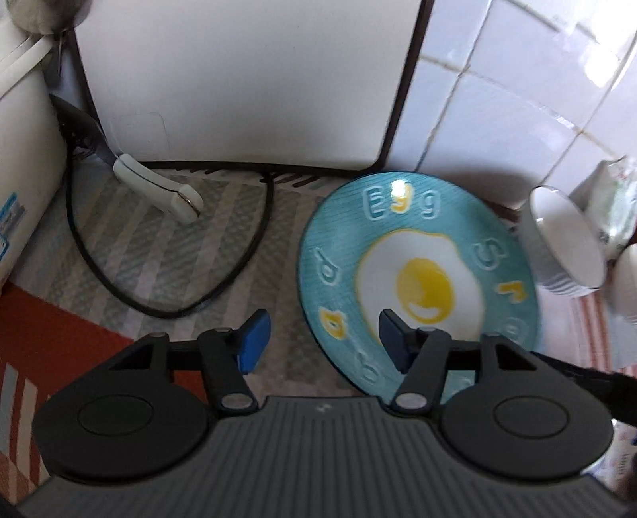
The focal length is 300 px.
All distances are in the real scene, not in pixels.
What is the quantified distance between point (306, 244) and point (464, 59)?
0.193m

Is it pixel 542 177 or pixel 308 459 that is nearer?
pixel 308 459

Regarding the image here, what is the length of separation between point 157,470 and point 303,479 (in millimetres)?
28

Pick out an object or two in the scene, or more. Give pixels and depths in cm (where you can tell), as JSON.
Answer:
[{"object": "white appliance", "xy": [247, 80], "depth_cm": 18.2}, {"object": "black cable", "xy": [115, 290]}]

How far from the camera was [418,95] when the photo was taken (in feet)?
0.701

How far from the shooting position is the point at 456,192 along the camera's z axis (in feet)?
0.827

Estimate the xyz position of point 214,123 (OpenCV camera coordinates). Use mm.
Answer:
(-88, -107, 214)

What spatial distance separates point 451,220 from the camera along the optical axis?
252mm

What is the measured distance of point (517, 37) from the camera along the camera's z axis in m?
0.143

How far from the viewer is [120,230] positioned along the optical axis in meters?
0.209

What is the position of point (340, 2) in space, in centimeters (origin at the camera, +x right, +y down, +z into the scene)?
(1.2, -15.7, 13.3)

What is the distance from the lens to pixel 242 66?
172 millimetres

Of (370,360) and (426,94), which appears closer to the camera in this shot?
(370,360)

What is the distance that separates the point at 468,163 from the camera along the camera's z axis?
26.7cm

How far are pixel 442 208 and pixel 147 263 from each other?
0.256 m

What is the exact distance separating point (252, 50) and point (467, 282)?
0.247 metres

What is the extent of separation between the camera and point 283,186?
259mm

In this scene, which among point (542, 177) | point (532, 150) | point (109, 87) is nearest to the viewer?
point (109, 87)
